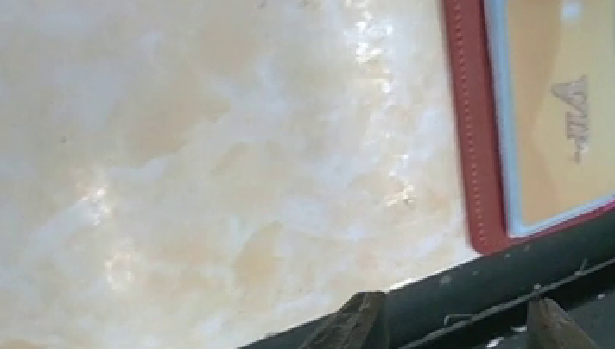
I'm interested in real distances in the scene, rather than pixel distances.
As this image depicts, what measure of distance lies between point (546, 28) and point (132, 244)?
0.150m

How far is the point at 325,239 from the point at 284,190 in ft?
0.078

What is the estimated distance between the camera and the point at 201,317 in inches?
9.85

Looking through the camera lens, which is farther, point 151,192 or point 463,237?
point 463,237

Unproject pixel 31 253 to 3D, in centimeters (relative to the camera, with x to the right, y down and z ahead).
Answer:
(-7.6, 2.3, 22.8)

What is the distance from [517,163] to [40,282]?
15.6cm

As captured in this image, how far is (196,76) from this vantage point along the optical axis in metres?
0.227

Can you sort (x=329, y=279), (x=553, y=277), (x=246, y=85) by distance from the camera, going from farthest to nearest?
1. (x=553, y=277)
2. (x=329, y=279)
3. (x=246, y=85)

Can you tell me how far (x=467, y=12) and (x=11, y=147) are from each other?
0.139 meters

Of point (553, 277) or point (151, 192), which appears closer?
point (151, 192)

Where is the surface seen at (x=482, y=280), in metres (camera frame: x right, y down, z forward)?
(0.070, 0.043, 0.292)

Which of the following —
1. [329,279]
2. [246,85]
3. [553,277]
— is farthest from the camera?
[553,277]

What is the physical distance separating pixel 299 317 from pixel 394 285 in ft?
0.119

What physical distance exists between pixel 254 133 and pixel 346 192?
1.49 inches

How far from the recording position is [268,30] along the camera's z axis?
9.00 inches

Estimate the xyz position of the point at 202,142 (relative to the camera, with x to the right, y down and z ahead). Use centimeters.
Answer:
(-3.0, -0.9, 23.3)

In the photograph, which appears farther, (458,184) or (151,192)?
(458,184)

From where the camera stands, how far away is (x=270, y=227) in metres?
0.248

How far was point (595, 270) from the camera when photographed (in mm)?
313

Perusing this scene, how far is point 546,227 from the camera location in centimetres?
27.1

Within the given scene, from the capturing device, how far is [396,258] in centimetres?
26.7

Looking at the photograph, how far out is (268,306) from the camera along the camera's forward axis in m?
0.257

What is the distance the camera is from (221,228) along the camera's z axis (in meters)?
0.243
